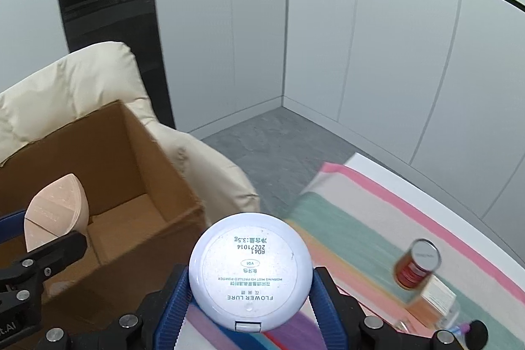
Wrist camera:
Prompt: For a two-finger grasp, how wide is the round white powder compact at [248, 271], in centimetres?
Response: Looks like 5.5 cm.

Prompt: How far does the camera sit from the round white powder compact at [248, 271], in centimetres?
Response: 10.9 cm, roughly.

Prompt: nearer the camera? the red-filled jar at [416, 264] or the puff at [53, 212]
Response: It's the puff.

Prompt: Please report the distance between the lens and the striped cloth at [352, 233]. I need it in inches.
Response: Looks like 15.9 in.

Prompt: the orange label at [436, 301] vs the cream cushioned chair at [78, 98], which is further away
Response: The cream cushioned chair, I'd say.

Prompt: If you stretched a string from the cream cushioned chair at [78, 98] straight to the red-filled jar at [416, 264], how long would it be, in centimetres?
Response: The distance is about 72.8 cm.

